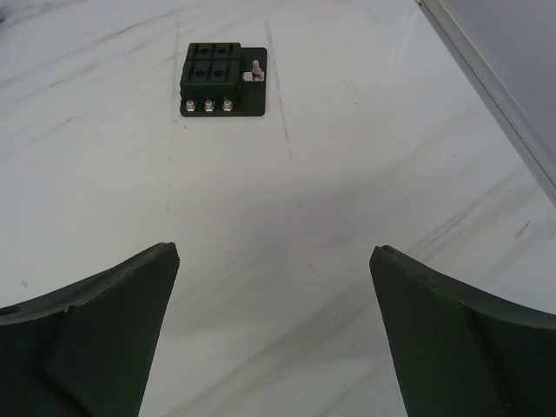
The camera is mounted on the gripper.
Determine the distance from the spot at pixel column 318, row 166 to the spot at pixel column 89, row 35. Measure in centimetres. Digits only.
27.7
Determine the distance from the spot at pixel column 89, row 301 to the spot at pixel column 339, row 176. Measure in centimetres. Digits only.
20.1
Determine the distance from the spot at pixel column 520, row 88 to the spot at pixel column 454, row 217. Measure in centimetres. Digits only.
14.6
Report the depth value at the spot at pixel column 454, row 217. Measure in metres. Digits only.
0.237
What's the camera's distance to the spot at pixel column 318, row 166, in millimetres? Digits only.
260
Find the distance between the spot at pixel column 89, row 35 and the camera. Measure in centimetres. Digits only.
34.2
